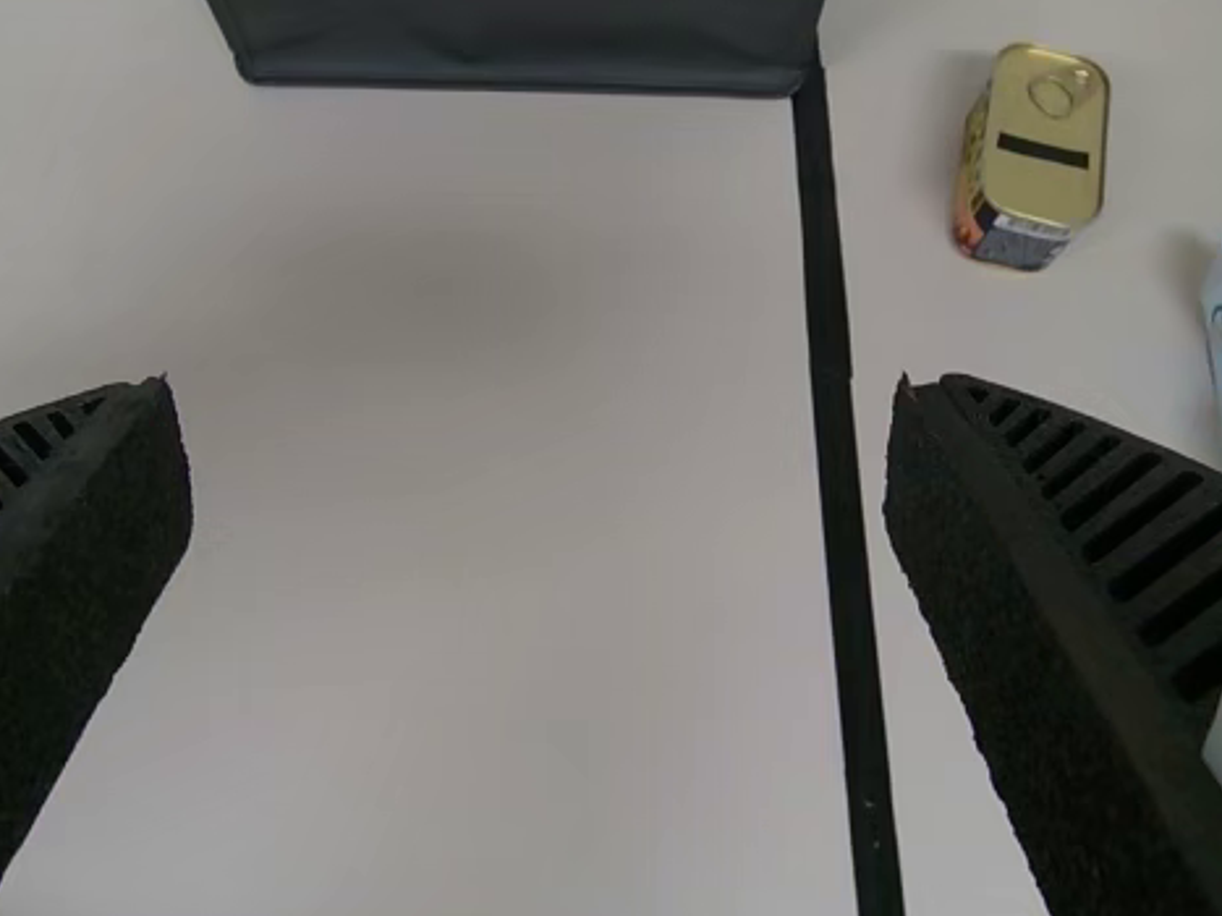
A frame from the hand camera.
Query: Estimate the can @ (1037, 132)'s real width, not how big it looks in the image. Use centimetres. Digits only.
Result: 6.1
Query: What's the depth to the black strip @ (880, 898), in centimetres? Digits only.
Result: 38.5
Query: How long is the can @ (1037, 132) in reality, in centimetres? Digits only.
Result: 10.7
